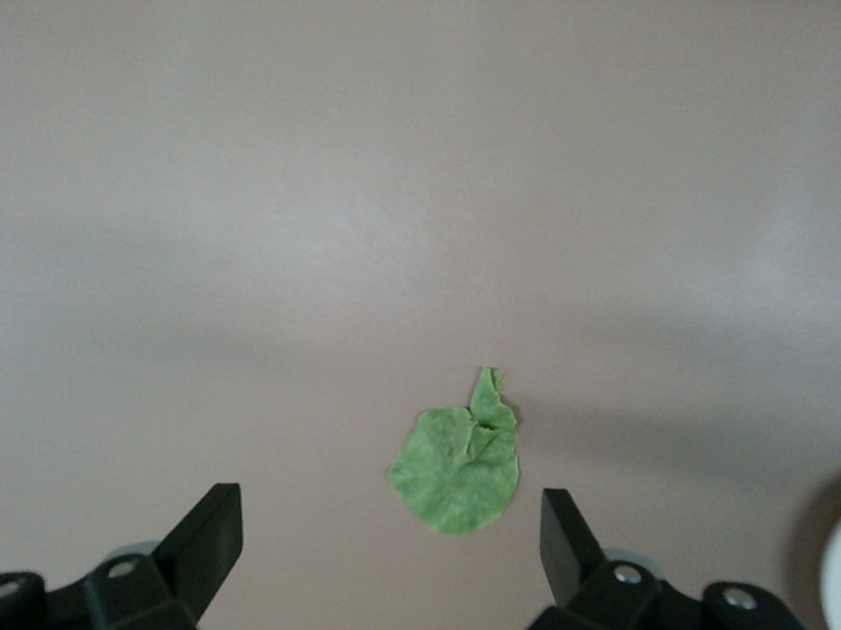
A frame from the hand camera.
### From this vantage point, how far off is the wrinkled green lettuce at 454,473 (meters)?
0.431

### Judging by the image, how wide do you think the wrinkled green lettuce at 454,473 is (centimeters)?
11.9

